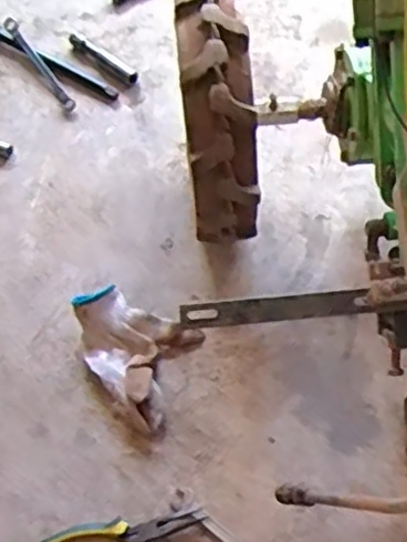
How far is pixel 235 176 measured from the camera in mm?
809

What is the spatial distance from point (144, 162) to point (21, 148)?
182 mm

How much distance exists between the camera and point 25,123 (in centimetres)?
116.8

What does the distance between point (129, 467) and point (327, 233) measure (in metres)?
0.43

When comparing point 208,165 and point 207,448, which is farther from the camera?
point 207,448

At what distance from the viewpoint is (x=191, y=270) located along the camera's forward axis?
101.2 centimetres

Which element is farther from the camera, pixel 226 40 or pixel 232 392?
pixel 232 392

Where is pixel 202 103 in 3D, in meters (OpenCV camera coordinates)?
(0.001, -0.174, 0.791)

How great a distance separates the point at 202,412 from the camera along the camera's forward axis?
923 millimetres

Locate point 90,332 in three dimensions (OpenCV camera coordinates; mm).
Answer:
(-144, 81, 954)

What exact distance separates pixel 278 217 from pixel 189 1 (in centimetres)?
34.0

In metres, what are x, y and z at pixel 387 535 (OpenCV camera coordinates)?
(0.215, 0.310, 0.809)

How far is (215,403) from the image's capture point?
92.6cm

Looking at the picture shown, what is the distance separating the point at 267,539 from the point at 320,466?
11.5cm

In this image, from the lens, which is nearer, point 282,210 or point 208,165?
point 208,165

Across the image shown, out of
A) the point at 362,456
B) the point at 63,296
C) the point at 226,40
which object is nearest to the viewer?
the point at 226,40

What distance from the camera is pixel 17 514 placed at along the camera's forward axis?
836 millimetres

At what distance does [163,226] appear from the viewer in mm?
1062

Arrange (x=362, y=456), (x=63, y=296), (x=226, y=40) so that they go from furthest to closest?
(x=63, y=296) → (x=362, y=456) → (x=226, y=40)

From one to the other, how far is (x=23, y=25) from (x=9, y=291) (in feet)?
1.50

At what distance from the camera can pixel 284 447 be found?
34.76 inches

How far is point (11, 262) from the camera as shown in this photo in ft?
3.46

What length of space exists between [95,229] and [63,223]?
45mm
